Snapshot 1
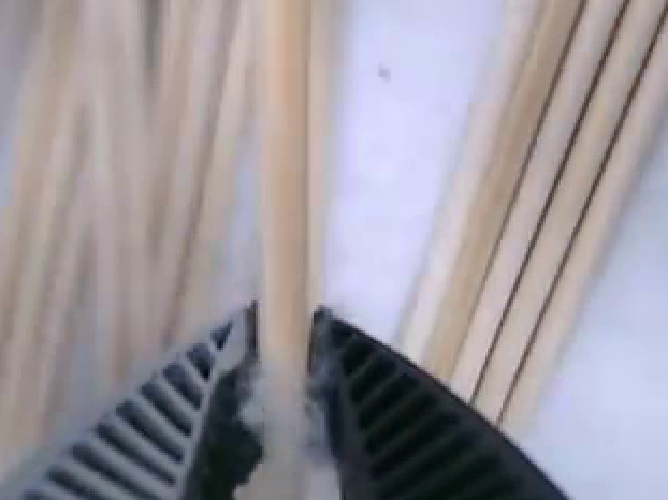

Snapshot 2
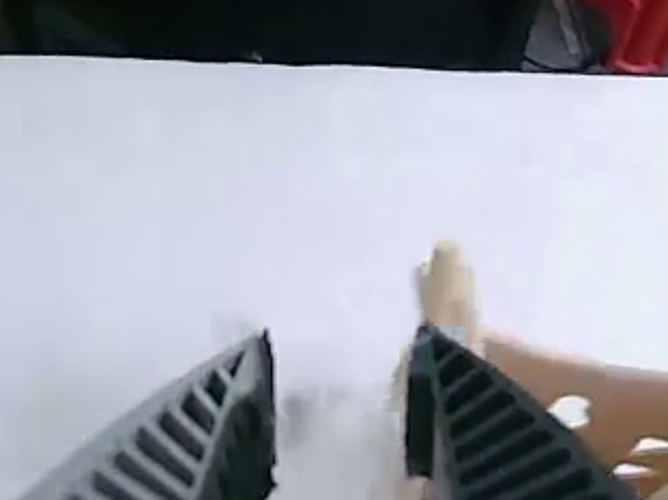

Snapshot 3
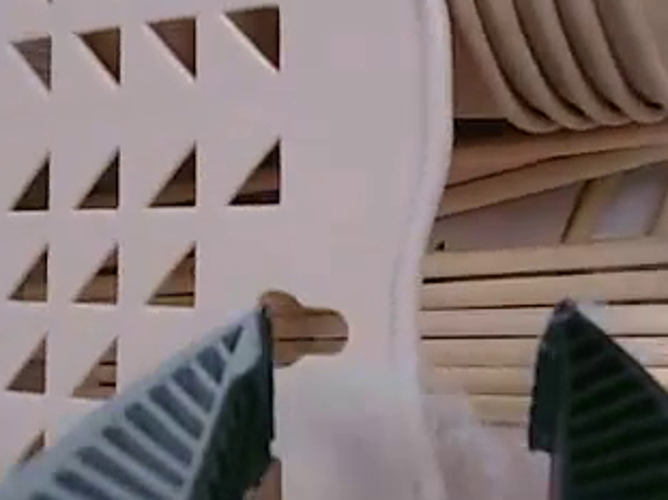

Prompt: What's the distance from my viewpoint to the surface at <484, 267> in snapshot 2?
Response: about 39.4 cm

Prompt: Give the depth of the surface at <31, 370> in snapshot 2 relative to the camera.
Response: about 35.0 cm

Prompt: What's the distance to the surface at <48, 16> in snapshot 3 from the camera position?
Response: about 19.0 cm

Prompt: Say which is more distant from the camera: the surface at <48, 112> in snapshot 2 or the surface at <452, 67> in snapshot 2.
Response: the surface at <452, 67> in snapshot 2

